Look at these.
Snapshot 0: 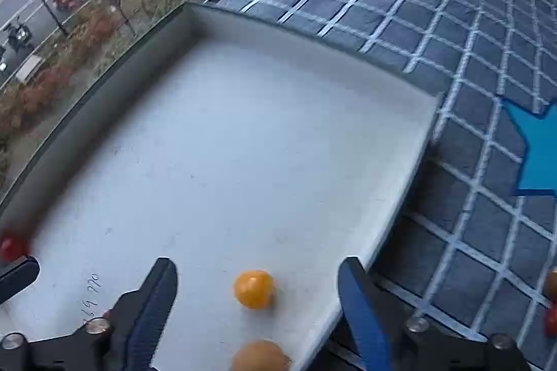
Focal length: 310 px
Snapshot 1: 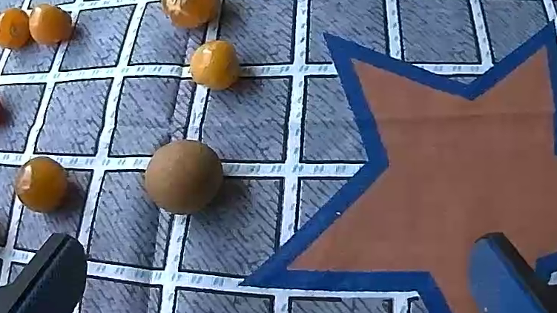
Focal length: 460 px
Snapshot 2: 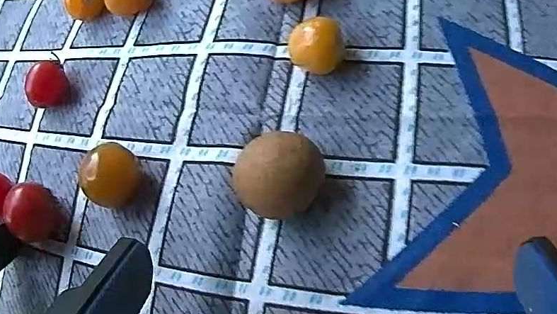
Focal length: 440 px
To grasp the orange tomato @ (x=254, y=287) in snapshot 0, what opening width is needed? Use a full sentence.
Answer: To grasp the orange tomato @ (x=254, y=287) in snapshot 0, the gripper must open about 2.1 centimetres.
